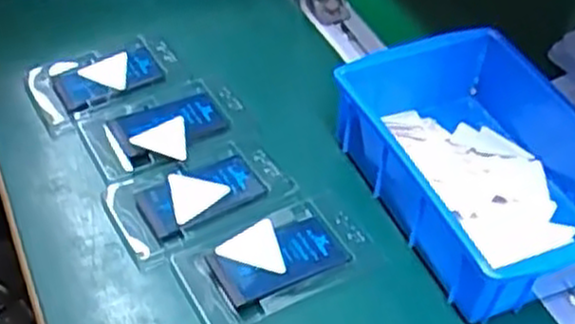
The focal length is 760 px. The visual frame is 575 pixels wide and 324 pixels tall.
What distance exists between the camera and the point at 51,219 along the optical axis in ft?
1.754

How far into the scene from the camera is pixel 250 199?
540 mm

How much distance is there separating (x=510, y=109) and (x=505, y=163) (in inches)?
2.48

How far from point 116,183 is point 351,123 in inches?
6.83

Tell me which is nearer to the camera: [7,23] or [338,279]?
[338,279]

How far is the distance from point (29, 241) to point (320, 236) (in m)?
0.207

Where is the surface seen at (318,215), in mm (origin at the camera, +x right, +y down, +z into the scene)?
(21, 37, 528)

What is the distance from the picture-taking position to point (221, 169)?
54.7 cm

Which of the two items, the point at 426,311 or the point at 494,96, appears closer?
the point at 426,311

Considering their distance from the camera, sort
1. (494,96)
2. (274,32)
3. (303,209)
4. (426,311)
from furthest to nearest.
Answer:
1. (274,32)
2. (494,96)
3. (303,209)
4. (426,311)

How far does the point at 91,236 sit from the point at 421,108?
0.268m

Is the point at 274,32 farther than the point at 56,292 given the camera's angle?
Yes

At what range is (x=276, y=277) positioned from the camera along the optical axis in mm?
489

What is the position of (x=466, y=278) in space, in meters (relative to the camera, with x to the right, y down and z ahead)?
(0.101, 0.067, 0.445)

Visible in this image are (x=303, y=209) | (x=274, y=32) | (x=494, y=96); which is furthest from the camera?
(x=274, y=32)

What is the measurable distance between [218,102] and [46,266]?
185 mm

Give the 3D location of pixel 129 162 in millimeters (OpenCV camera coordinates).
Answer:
(-117, 0, 557)

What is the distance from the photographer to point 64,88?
0.612 m

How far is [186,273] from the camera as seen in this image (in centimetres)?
49.5

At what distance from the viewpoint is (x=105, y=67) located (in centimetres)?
62.8

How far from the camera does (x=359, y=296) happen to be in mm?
484

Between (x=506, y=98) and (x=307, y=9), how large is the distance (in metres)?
0.193

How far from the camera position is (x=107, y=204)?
530 millimetres
